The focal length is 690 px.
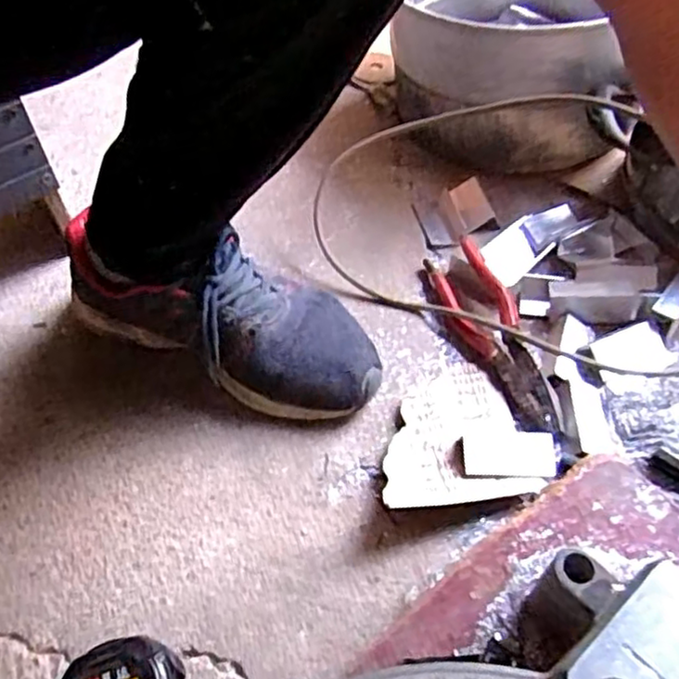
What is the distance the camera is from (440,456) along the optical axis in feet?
1.632

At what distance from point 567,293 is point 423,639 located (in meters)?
0.315

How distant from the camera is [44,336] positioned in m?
0.610

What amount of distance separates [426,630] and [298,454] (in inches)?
6.47

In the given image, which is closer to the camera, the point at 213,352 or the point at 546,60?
the point at 213,352

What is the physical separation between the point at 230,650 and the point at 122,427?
0.196m

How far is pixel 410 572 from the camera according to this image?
1.495ft

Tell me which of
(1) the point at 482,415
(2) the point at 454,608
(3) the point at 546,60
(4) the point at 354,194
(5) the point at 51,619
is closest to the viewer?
(2) the point at 454,608

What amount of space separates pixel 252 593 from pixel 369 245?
1.116ft

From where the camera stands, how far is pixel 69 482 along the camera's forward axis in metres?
0.515

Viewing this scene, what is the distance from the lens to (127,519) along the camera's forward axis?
0.494 meters

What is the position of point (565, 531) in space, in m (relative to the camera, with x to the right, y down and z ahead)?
(0.144, 0.122, 0.437)

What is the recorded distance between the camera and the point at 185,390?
1.849 feet

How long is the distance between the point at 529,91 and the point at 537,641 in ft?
1.530

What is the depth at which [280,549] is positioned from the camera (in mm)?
472

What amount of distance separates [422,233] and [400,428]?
0.723 feet

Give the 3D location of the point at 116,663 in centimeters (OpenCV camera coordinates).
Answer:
(-12.7, 18.4, 39.0)

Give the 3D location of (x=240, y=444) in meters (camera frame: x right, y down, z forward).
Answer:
(-0.076, 0.081, 0.527)

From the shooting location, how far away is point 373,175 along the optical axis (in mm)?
733

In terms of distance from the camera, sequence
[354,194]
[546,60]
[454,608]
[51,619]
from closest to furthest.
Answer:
[454,608] → [51,619] → [546,60] → [354,194]

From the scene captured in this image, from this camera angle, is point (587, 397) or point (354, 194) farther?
point (354, 194)

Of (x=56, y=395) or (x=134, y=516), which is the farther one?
(x=56, y=395)

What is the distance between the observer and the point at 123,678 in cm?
38.6
